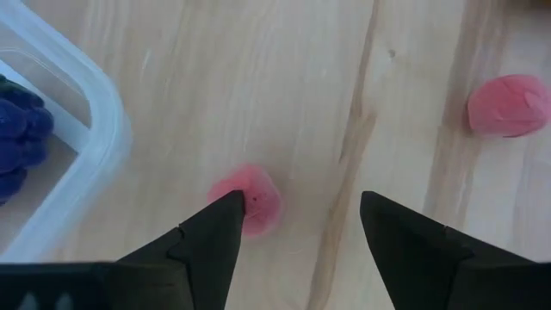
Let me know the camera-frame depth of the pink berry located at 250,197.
0.132 metres.
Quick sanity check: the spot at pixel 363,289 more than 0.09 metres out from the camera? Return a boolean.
True
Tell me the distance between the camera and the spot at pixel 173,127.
0.136 metres.
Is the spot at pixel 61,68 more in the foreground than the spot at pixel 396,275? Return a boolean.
False
